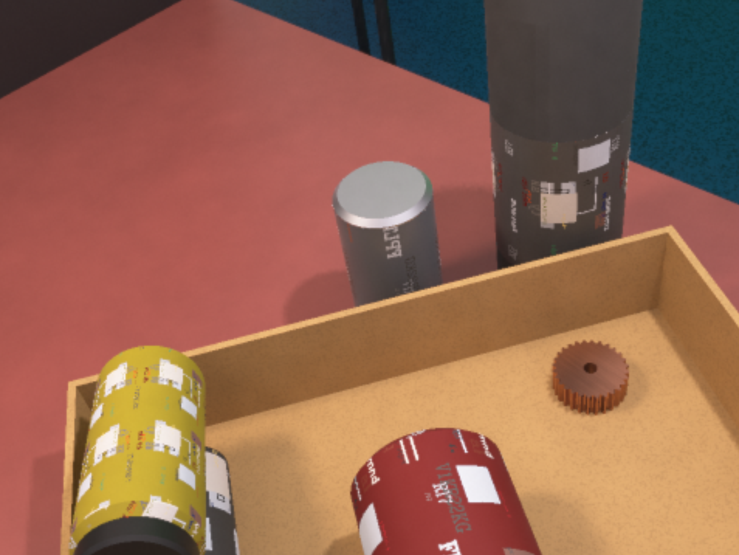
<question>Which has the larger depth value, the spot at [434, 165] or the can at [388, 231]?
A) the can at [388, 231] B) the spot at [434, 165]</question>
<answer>B)</answer>
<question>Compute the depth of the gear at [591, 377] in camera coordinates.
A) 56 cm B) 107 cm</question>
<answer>A)</answer>
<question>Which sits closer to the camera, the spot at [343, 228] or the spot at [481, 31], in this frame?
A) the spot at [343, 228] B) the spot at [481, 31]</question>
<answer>A)</answer>
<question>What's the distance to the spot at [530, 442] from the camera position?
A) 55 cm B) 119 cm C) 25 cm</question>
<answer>A)</answer>
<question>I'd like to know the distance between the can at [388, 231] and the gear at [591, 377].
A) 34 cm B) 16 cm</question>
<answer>B)</answer>
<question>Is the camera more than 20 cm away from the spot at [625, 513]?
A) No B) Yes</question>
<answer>B)</answer>
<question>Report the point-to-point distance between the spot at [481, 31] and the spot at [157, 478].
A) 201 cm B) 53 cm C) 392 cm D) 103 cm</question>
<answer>A)</answer>
